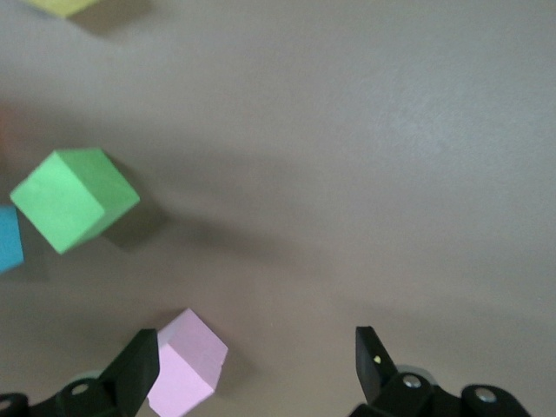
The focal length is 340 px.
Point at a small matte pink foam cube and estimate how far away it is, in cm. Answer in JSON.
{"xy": [192, 352], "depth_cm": 29.8}
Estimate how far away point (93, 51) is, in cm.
29.3
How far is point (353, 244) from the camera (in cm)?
31.3
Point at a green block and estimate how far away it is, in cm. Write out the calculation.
Position in the image: (76, 195)
Opposite edges: (36, 227), (112, 163)
Span in the image = sqrt((112 - 36)**2 + (227 - 163)**2) = 99 px
Physical span ~ 8.0 cm
Distance = focal length * physical span / span in the image = 340 * 8.0 / 99 = 27.5 cm
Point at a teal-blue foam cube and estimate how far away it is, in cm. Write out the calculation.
Position in the image: (10, 238)
Opposite edges: (11, 205), (11, 268)
Span in the image = 268 - 205 = 63 px
Physical span ~ 6.2 cm
Distance = focal length * physical span / span in the image = 340 * 6.2 / 63 = 33.5 cm
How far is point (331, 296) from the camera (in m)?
0.326
